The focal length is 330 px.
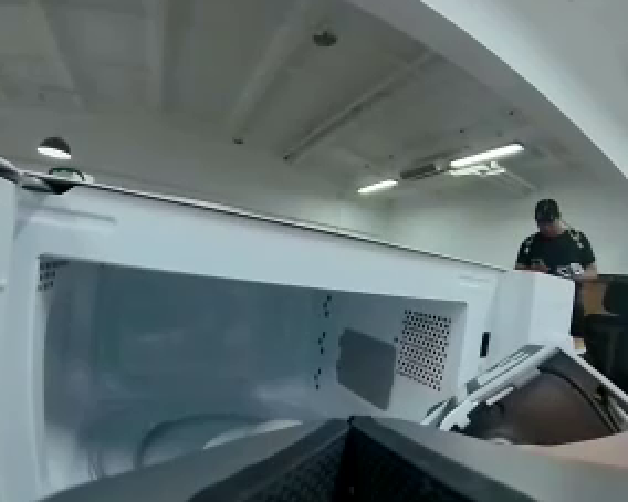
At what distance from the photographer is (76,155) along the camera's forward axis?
14.302 ft

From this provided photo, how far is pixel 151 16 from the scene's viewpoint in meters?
2.781

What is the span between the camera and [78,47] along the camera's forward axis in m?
3.170

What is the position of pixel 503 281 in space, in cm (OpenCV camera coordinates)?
(16.5, 2.8, 26.5)

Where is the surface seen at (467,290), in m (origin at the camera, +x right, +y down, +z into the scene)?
(0.122, 0.032, 0.247)

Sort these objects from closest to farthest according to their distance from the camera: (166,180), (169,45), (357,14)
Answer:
(357,14) < (169,45) < (166,180)

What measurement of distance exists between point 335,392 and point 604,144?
2898 mm

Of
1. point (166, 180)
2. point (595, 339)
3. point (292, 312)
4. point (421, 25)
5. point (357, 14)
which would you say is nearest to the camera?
point (292, 312)

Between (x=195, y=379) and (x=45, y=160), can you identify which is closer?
(x=195, y=379)

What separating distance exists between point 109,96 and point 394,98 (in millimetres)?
3974

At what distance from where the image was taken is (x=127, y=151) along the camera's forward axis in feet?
15.212

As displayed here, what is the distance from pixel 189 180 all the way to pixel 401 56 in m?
3.579

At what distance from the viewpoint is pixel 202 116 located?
4713 millimetres

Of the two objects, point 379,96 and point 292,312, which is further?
point 379,96

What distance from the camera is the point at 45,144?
415.4cm

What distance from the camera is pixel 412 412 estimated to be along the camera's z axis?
284 millimetres

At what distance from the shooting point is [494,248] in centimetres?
473.6

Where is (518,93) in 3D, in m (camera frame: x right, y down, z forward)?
(1.165, -0.914, 1.611)

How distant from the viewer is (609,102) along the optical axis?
83.06 inches

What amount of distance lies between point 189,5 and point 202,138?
8.427 ft

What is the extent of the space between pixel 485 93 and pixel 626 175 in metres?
1.694

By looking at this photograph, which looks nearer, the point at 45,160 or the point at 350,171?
the point at 45,160

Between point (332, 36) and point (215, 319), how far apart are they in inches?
106.90
